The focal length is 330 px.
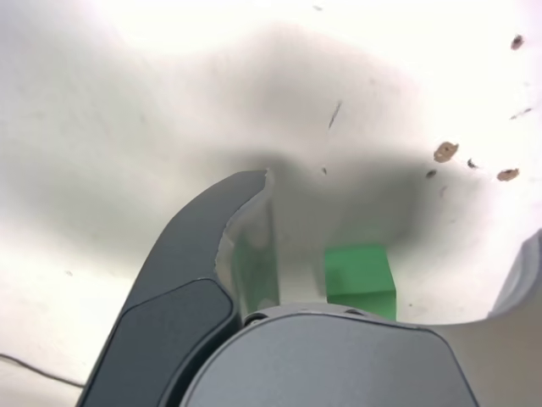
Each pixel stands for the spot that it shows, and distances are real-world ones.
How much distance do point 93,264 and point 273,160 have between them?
0.554ft

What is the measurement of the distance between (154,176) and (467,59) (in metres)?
0.18

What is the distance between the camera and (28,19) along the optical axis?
154 mm

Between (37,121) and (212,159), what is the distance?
10.1 centimetres

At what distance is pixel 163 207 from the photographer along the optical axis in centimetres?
21.5

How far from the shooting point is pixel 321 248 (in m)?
0.23

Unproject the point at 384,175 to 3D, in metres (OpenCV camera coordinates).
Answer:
(0.066, -0.016, 0.188)

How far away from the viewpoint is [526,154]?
17.4 centimetres

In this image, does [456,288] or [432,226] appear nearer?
[432,226]

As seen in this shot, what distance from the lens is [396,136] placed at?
174 mm

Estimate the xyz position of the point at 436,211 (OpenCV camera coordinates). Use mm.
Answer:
(102, 5, 200)

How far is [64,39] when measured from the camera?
6.20 inches

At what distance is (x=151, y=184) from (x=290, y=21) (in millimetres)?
122

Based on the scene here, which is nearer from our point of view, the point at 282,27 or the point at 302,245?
the point at 282,27

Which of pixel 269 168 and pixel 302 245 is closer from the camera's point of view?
pixel 269 168

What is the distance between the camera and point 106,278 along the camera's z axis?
0.26m

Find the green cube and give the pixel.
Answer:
[360, 280]

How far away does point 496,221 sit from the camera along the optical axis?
20.1 cm
